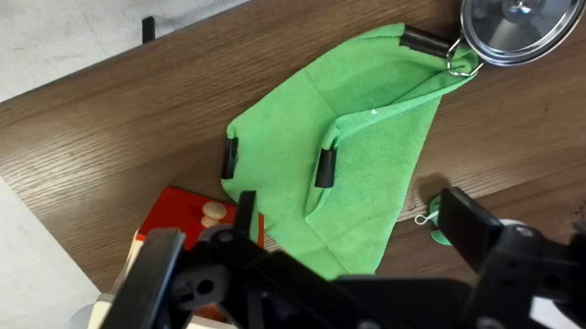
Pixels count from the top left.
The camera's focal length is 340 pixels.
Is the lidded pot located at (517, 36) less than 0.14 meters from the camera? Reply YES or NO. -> NO.
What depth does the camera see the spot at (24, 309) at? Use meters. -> 1.495 meters.
